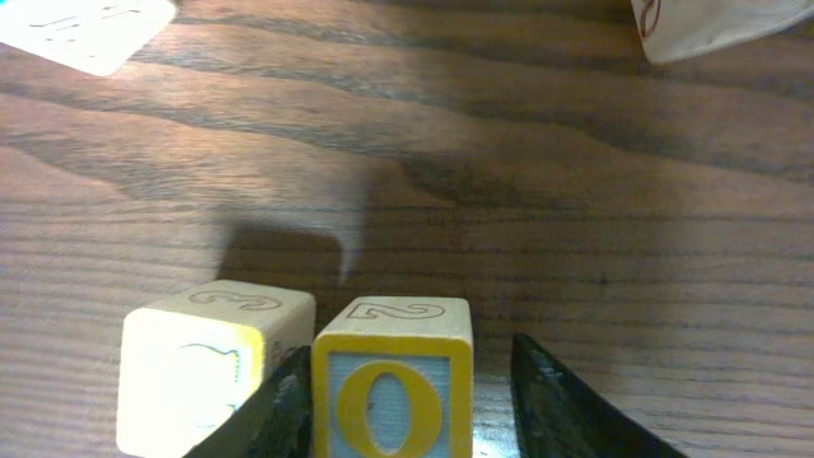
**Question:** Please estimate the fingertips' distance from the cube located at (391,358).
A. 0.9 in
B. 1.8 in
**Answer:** A

